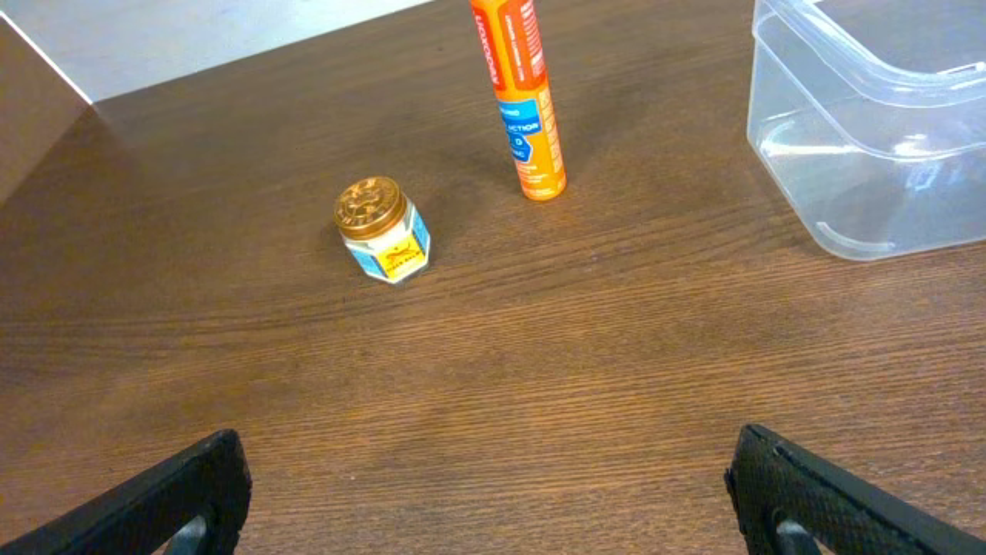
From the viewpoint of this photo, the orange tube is 28.2 cm away.
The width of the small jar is 4.3 cm.
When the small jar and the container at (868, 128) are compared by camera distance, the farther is the small jar.
